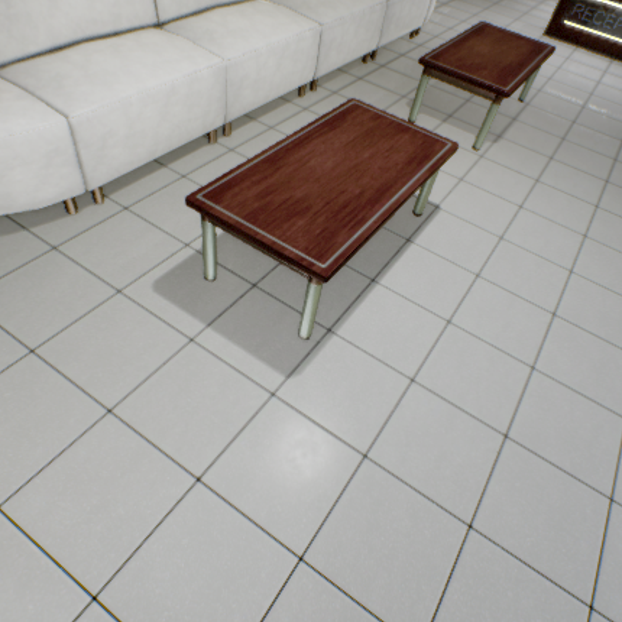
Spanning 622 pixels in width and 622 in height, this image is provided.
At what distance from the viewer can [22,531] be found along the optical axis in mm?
1643

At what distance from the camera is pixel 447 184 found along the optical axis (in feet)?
11.9

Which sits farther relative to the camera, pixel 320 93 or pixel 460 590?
pixel 320 93

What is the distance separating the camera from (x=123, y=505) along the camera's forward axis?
5.73ft

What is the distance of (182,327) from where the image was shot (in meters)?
2.34

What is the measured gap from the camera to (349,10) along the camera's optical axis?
164 inches

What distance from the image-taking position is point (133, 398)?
204 centimetres

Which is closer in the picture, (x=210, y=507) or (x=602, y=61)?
(x=210, y=507)

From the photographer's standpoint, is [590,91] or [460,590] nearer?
[460,590]

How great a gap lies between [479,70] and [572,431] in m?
3.03

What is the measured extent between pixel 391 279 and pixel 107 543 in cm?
195

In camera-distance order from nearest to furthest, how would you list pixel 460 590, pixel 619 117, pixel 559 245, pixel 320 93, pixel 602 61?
pixel 460 590 → pixel 559 245 → pixel 320 93 → pixel 619 117 → pixel 602 61

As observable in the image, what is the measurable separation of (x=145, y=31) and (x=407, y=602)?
3.61 metres

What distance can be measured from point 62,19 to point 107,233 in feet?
4.13

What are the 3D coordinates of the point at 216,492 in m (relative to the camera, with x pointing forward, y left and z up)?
(1.83, 0.37, -0.72)

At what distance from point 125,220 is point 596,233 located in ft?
10.9

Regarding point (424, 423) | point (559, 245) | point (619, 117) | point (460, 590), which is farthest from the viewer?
point (619, 117)

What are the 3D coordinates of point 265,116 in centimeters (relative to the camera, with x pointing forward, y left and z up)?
(391, 38, 163)

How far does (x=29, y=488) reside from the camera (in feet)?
5.71

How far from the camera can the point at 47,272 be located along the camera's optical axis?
8.04 feet

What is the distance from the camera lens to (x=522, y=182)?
3.80 metres

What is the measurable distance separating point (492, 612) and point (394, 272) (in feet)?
5.84

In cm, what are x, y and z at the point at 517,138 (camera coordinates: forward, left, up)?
(433, -193, 161)
